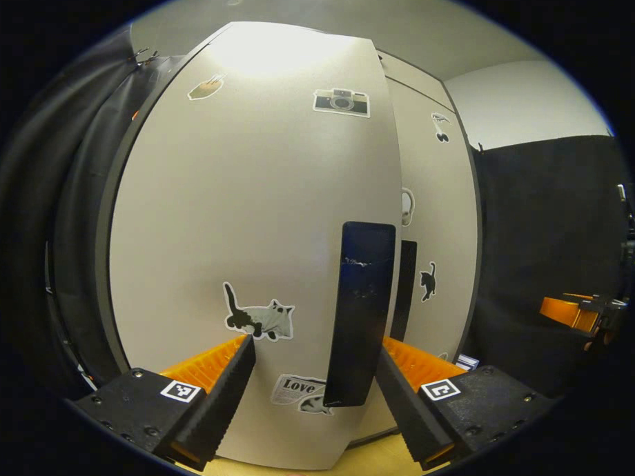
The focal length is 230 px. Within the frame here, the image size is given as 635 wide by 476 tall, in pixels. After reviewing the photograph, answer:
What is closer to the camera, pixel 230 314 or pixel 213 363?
pixel 213 363

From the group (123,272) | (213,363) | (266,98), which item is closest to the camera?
(213,363)

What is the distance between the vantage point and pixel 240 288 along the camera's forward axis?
0.14m

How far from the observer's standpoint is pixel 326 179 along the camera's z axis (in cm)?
14.6

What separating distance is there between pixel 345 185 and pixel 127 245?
174 millimetres

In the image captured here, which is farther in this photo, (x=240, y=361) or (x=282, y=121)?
(x=282, y=121)

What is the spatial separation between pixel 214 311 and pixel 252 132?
150mm

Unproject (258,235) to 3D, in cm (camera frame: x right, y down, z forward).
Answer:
(-3.8, -0.2, 13.9)

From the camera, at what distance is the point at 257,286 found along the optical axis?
5.39 inches

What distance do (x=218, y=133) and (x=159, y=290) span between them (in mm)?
141

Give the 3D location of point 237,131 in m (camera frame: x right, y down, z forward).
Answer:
(-0.060, -0.093, 0.142)

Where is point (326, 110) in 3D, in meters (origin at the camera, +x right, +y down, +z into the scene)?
(0.008, -0.118, 0.151)

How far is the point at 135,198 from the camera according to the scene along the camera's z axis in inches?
5.02

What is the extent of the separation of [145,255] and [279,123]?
151 millimetres

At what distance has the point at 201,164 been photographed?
13.7cm

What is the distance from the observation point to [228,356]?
0.11m

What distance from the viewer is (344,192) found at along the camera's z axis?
14.7cm

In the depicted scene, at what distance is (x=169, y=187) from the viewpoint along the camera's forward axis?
13.3 cm

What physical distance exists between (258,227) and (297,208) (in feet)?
0.10

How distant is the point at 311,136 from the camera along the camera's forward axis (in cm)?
14.8

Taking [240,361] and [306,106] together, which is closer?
[240,361]

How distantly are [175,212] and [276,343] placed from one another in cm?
12.6

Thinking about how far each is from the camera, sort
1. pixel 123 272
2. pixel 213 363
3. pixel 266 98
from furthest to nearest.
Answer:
1. pixel 266 98
2. pixel 123 272
3. pixel 213 363
